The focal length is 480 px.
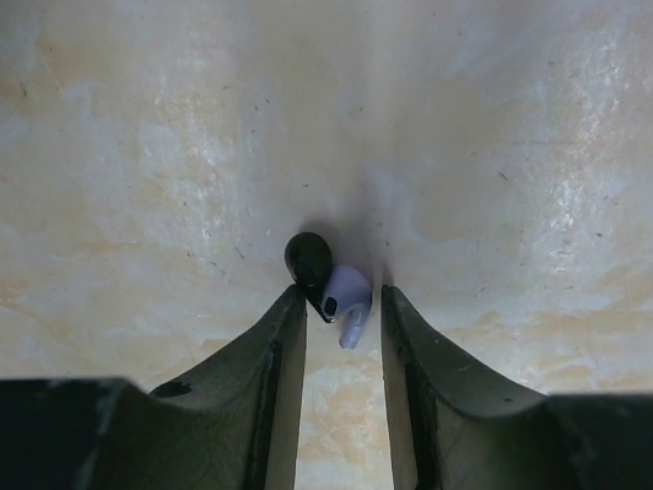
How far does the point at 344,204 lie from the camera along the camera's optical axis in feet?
0.451

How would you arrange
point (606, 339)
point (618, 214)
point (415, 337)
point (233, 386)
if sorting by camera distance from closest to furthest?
1. point (233, 386)
2. point (415, 337)
3. point (618, 214)
4. point (606, 339)

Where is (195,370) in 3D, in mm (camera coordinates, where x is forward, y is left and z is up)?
(87, 23, -22)

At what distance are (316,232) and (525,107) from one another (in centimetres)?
6.6

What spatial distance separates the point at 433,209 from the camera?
135mm

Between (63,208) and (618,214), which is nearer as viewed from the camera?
(618,214)

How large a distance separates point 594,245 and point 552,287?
17mm

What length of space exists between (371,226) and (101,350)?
11.3 cm

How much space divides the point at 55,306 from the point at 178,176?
7.5 cm

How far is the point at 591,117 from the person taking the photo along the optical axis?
11.7cm

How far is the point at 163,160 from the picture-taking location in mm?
139

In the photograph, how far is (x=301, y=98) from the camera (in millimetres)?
125

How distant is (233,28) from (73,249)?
0.298 feet

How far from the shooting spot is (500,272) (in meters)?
0.141

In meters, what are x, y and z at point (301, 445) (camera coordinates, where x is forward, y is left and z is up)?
(0.191, 0.010, -0.079)

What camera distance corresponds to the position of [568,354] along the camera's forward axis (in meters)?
0.152

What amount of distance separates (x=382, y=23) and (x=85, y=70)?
0.262 ft

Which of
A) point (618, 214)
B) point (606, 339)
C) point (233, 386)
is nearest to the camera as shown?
point (233, 386)

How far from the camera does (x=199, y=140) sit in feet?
0.440

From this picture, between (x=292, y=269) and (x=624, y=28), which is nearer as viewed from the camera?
(x=624, y=28)

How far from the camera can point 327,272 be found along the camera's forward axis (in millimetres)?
145

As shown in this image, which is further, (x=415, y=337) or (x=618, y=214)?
(x=618, y=214)

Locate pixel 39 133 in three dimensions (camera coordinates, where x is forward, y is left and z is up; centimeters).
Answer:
(14.0, 8.3, 3.2)
